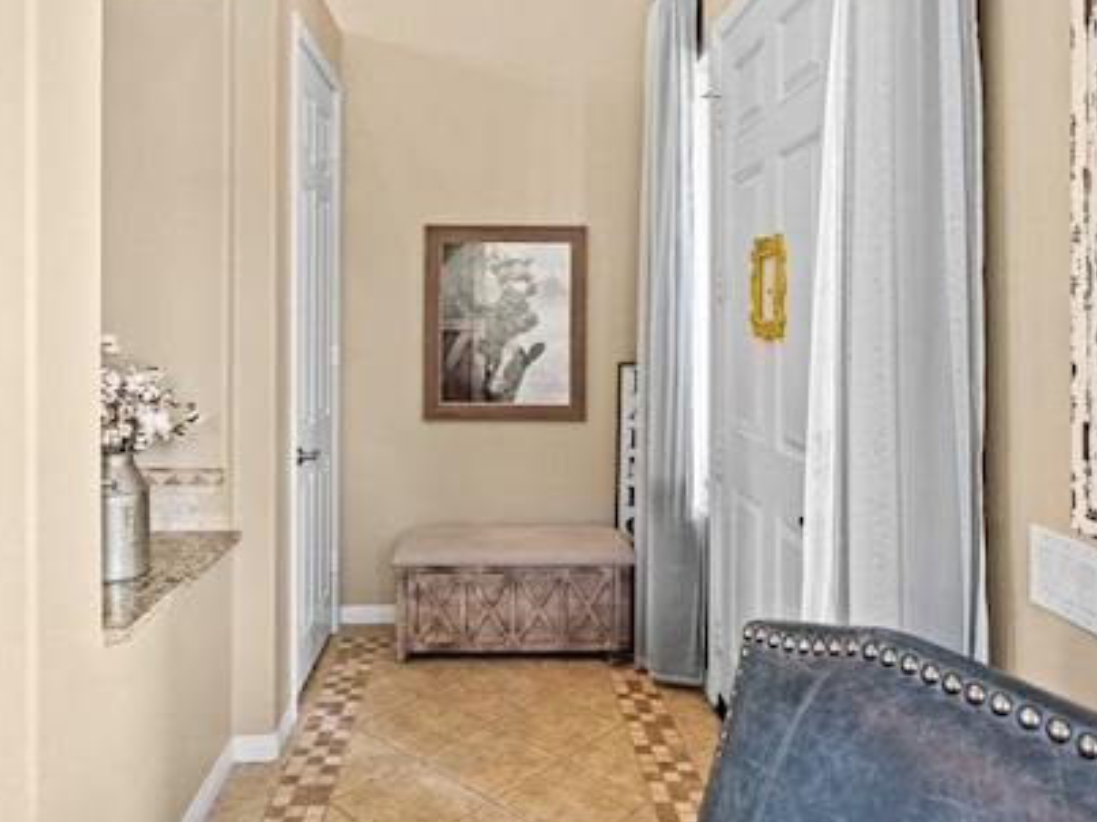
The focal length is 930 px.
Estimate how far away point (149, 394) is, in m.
2.404
